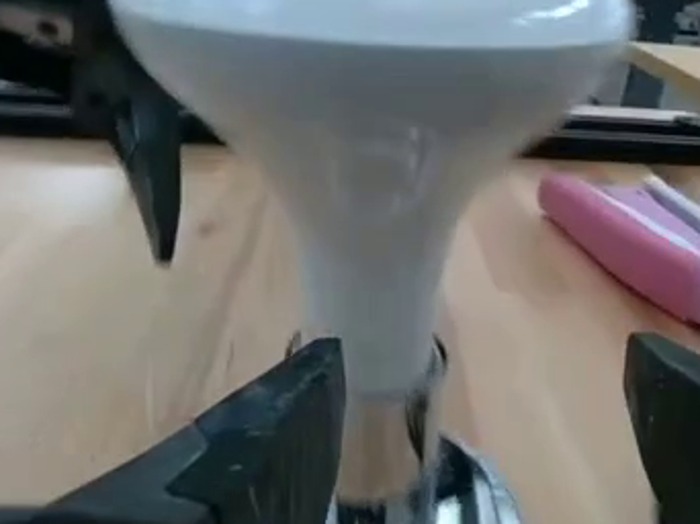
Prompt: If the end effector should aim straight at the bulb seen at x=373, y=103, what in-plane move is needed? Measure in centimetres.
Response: Jog 1.7 cm left and 4.5 cm up.

